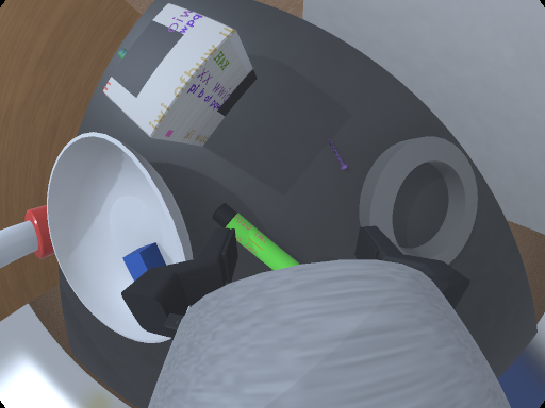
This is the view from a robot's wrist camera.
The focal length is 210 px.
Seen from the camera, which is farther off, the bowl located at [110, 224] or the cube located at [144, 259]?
bowl

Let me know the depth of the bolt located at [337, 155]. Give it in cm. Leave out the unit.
14.2

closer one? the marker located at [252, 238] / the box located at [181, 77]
box

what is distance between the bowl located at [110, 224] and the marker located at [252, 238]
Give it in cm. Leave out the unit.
15.8

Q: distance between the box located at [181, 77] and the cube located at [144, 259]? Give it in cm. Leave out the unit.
13.9

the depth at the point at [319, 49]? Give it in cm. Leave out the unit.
13.1

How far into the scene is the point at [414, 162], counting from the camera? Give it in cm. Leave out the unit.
11.8

